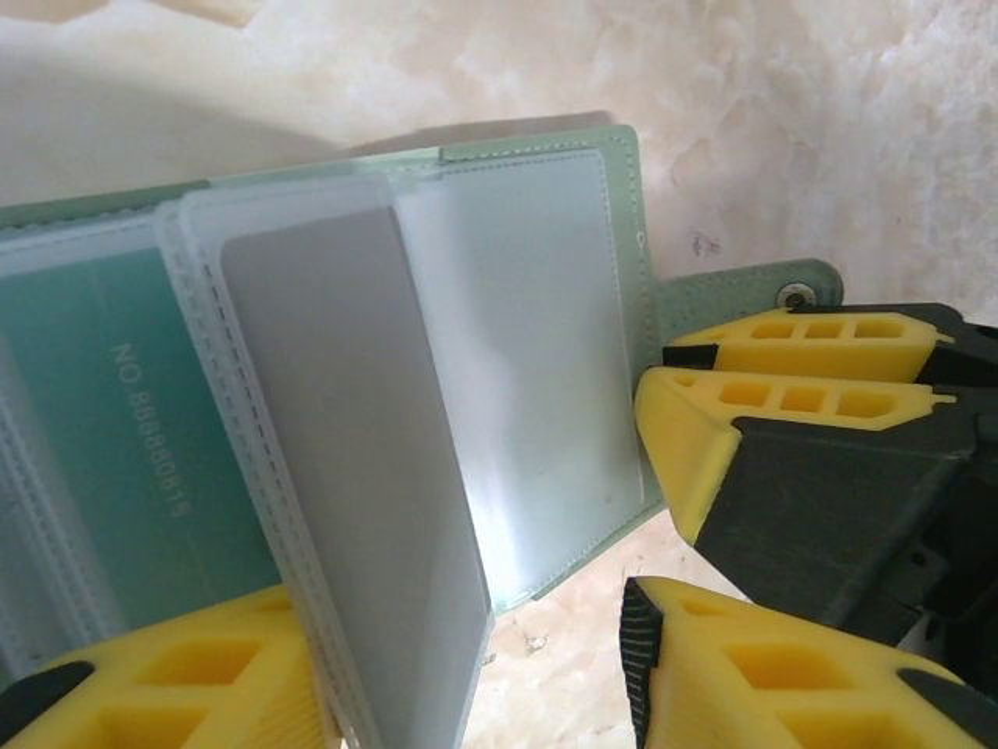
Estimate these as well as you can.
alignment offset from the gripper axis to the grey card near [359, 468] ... left by 0.8 inches, up by 0.8 inches
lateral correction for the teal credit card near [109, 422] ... left
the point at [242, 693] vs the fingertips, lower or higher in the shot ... lower
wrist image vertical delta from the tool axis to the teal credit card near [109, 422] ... up by 1.1 inches
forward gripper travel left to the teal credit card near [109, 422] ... 0.3 inches
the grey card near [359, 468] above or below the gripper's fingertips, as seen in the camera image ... above
